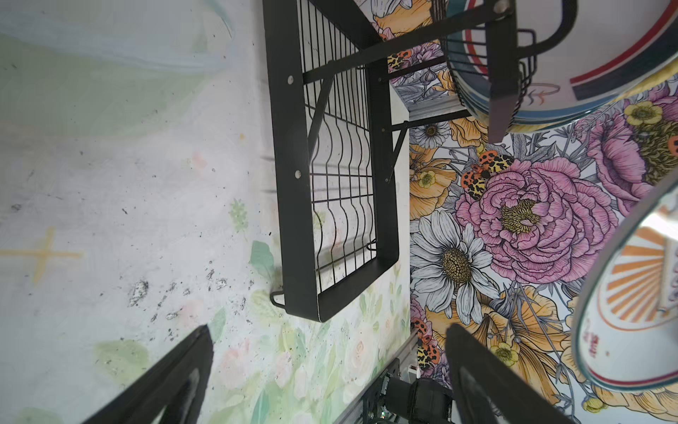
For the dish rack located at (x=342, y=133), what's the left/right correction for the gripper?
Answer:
1.0in to the right
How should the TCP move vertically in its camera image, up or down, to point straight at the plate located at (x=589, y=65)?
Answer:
up
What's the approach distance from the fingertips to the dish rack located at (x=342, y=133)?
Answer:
14.8in
